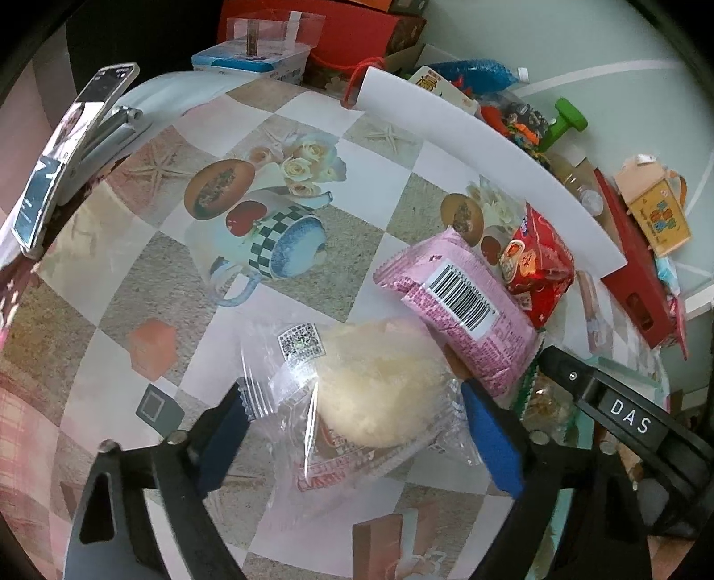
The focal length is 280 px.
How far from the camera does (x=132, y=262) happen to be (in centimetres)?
11.4

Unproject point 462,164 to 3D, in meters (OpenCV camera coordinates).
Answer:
(0.100, -0.133, 0.219)

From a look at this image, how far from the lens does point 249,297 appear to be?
0.131 meters

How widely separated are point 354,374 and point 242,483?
0.080m

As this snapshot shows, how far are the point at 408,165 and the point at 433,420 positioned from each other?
0.602 ft

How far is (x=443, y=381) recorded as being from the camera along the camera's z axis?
3.83 inches

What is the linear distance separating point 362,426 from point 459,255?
96mm

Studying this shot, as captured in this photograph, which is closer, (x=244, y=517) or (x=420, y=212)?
(x=244, y=517)

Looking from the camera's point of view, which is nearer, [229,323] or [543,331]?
[229,323]

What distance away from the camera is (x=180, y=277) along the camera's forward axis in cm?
12.3

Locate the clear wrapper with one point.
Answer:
(285,401)

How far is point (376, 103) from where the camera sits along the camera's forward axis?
228mm

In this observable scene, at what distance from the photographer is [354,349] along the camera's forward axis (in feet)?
0.311

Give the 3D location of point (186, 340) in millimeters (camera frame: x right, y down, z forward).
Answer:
(-82, 16, 115)

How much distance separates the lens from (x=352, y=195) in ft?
0.553

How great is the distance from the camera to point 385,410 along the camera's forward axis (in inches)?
3.47

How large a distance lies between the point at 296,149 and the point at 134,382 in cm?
17.8

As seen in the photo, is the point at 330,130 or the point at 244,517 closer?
the point at 244,517
